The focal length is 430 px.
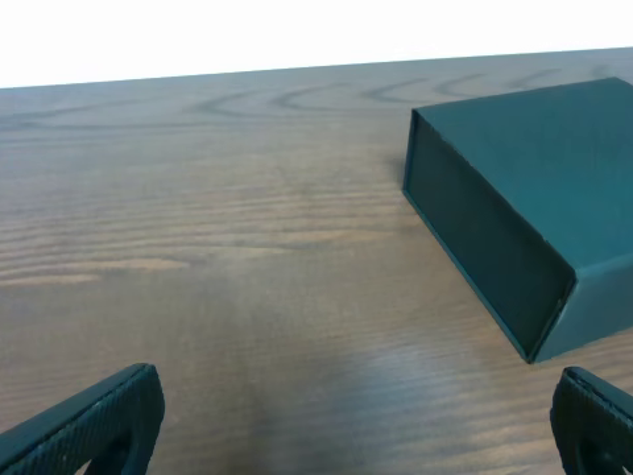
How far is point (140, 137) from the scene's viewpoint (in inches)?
18.09

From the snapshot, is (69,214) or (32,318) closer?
(32,318)

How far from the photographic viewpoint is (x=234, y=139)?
45.3 centimetres

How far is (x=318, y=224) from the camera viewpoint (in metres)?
0.351

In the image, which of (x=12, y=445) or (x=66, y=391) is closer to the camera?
(x=12, y=445)

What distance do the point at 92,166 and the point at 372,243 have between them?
27.8 centimetres

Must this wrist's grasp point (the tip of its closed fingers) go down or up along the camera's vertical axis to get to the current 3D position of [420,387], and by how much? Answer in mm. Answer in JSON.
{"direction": "down", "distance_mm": 53}

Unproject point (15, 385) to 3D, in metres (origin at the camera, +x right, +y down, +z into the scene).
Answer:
(-0.171, 0.085, 0.259)

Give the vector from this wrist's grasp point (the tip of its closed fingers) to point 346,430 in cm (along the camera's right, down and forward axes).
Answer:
(0.9, 7.0, 13.5)

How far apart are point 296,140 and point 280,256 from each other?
6.61 inches

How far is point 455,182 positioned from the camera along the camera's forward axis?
0.286 meters

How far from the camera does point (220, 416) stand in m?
0.239

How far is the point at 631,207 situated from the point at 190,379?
0.896ft

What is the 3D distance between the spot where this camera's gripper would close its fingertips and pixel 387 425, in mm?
155

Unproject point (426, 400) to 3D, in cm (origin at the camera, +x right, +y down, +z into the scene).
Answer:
(6.3, 9.3, 23.9)

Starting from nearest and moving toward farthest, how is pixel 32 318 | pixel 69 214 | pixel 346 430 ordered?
pixel 346 430, pixel 32 318, pixel 69 214

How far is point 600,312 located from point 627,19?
0.644 meters

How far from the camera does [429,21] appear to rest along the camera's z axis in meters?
0.589

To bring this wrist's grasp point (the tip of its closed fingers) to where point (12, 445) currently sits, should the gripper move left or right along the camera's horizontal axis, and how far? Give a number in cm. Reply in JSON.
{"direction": "left", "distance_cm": 5.0}

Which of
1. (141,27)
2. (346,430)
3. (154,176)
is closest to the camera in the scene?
(346,430)

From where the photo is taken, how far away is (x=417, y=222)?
0.348m

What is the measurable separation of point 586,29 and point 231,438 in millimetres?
748

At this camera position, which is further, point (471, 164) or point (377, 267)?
point (377, 267)

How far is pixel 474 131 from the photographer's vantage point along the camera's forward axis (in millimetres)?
293

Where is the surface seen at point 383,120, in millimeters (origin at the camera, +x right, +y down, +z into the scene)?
(75, -131, 476)

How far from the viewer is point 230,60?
0.582 m

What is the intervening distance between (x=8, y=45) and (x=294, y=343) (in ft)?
1.730
